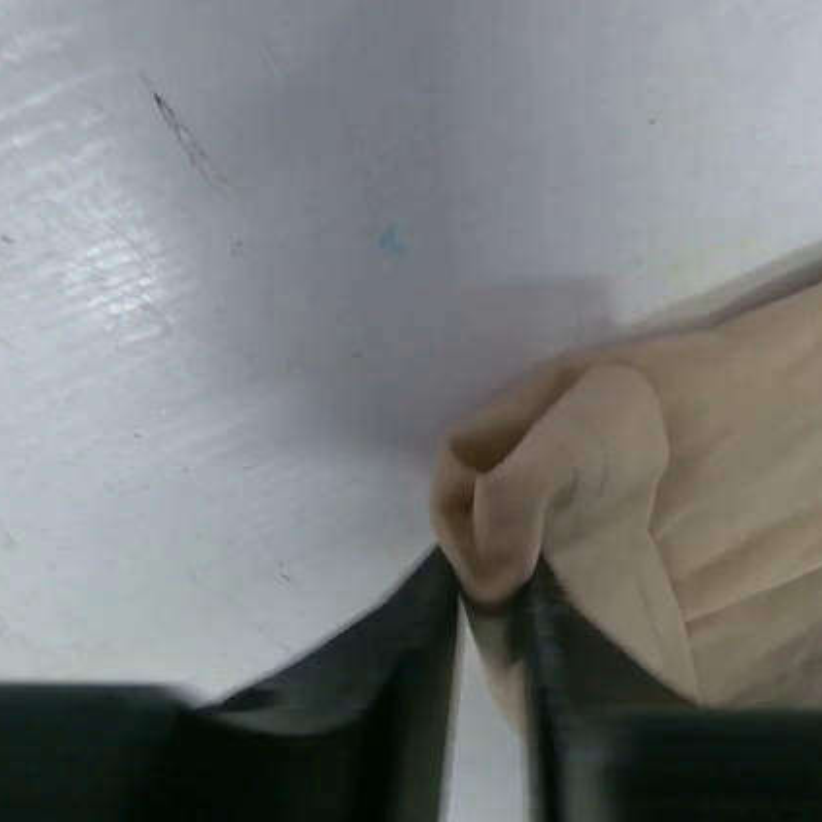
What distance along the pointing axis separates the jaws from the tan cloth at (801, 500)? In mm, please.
38 millimetres
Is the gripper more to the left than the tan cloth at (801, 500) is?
yes
